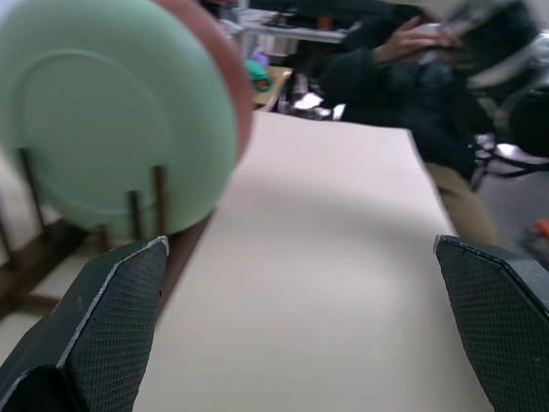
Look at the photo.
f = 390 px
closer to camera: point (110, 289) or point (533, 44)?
point (110, 289)

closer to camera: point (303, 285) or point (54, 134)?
point (54, 134)

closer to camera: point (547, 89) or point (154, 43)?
point (154, 43)

